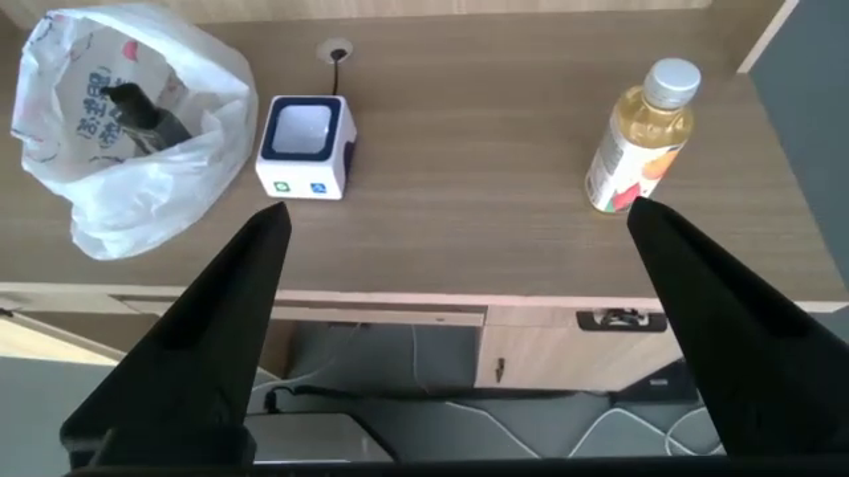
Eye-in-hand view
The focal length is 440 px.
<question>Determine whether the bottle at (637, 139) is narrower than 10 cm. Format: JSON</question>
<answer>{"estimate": true}</answer>
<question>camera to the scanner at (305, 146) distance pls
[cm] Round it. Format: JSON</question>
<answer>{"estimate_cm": 50}</answer>
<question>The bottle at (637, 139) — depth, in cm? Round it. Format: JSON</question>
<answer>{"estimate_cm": 39}</answer>
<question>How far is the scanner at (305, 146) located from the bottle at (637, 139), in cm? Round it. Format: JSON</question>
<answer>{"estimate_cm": 35}</answer>
